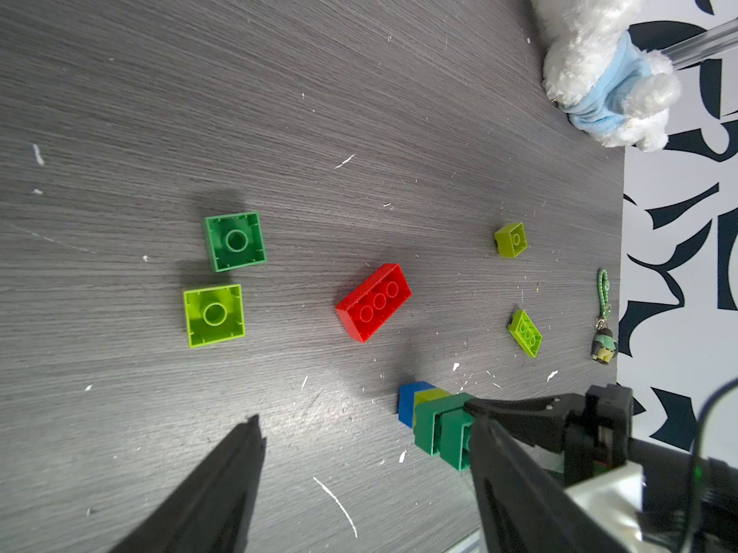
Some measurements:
If you kept only the pixel columns with index below width / 2, would the lime square at (214, 315) still be visible?
Options: yes | no
yes

From the camera's perspective, is 'to the left of the blue brick at (407, 402)' a wrong description of where the dark green square at (235, 241) is?
Options: yes | no
no

Is it wrong to say the dark green square at (235, 241) isn't to the left of the small lime brick at (511, 238)?
Options: yes | no
yes

Where, left or right, would the lime square at (214, 315) be in a left-right mirrored copy of the picture?
Options: left | right
right

If the image were displayed upside down on a monitor, which of the blue brick at (407, 402) or the red brick at (373, 303) would a viewer see further down the screen?
Options: the blue brick | the red brick
the red brick

Would shifting the red brick at (373, 303) to the right, in the camera's view, reduce its clearance from the small lime brick at (511, 238)?
Options: yes | no
yes

